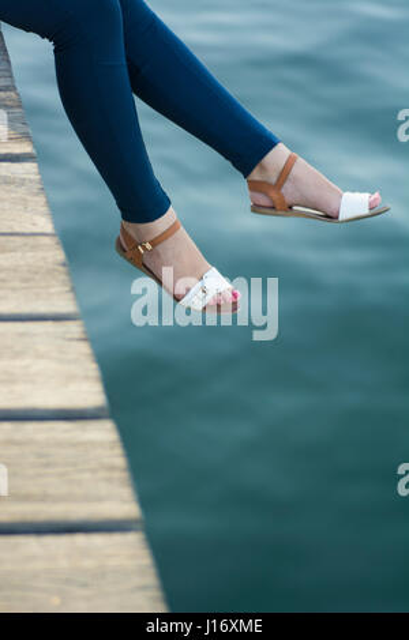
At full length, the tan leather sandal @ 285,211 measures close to 0.24 m.
